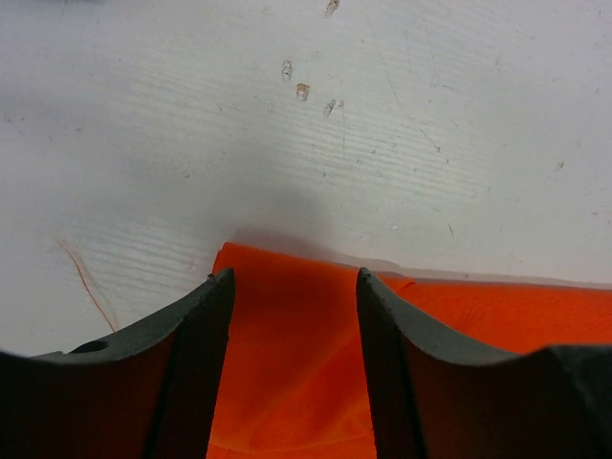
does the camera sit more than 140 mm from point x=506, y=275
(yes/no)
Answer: yes
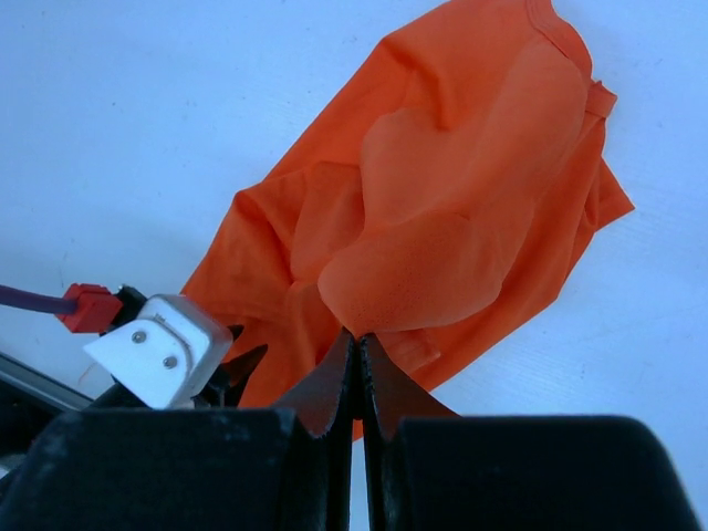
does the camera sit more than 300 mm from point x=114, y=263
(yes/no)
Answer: yes
